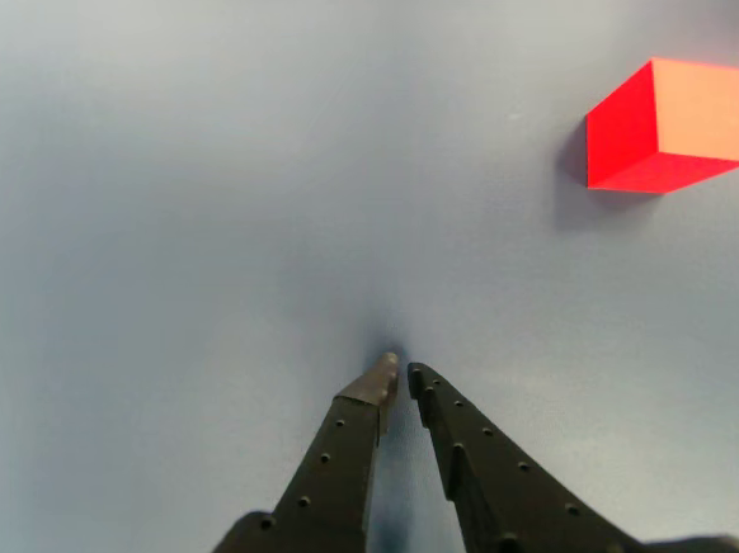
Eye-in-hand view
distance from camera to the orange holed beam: Orange holed beam not found.
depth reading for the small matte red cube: 124 millimetres.
